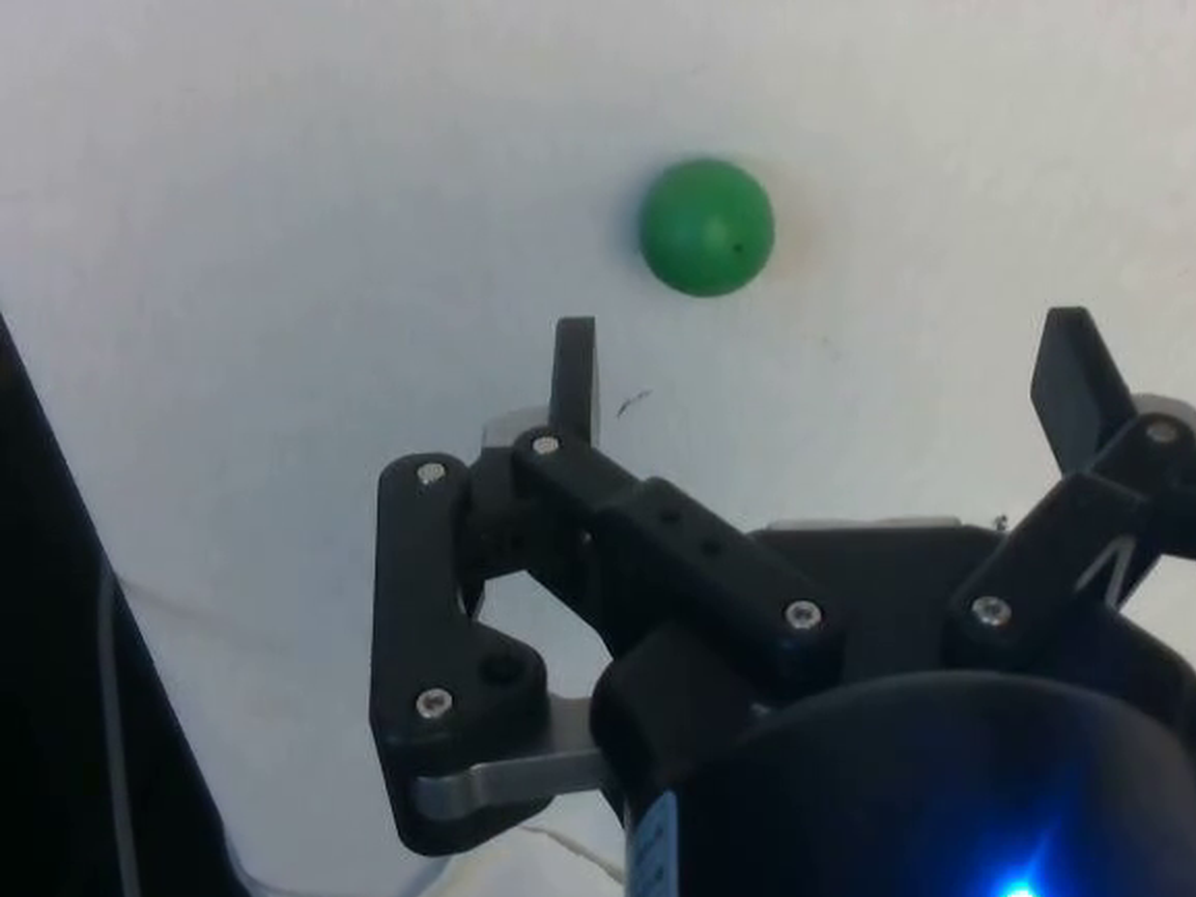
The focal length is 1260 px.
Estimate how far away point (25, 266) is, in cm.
45.5
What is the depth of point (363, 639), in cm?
57.7
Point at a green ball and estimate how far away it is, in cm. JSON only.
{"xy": [707, 228], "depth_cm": 38.9}
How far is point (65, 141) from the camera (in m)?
0.422
